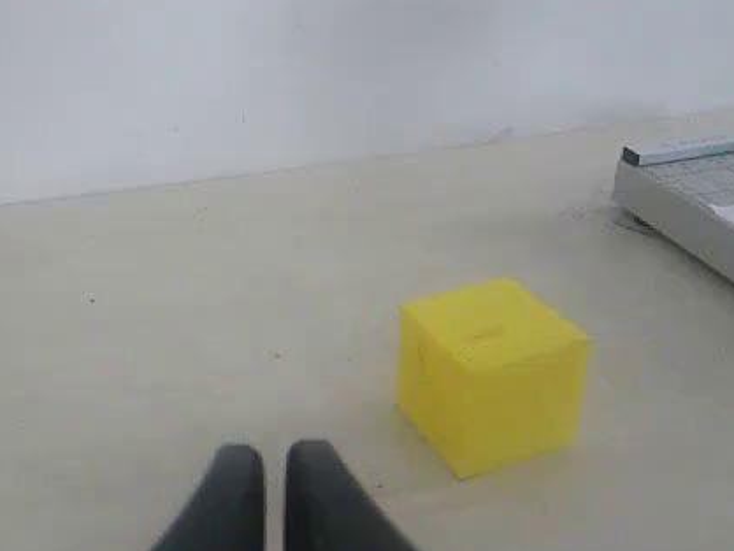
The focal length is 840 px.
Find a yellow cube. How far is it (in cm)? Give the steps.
Location: (494, 364)
Edges: (397, 399), (588, 351)
Apparent span = √((588 − 397)² + (399 − 351)²) = 197 px
True span ≈ 9.2 cm
Distance from the camera = focal length × true span ÷ apparent span = 840 × 9.2 ÷ 197 = 39.2 cm
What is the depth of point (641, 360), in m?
0.454
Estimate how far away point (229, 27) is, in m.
0.621
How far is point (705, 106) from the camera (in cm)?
75.0
